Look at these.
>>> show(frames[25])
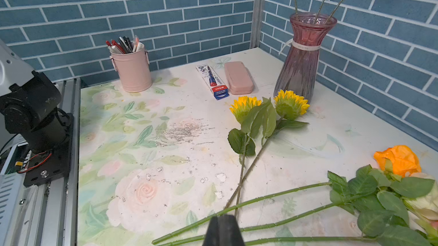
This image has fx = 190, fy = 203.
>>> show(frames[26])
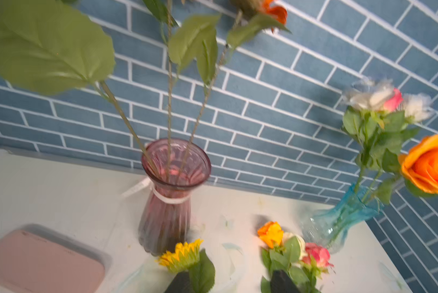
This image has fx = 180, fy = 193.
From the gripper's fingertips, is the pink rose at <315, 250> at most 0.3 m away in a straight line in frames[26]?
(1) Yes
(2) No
2
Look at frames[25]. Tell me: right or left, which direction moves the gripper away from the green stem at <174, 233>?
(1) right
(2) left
1
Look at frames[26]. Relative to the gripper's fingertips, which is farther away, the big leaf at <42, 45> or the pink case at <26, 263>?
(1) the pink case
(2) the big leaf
1
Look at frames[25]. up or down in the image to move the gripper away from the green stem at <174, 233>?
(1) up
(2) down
1
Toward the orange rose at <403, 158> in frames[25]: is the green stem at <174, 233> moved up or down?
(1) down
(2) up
2
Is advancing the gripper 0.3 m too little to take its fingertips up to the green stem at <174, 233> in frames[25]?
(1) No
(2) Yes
1
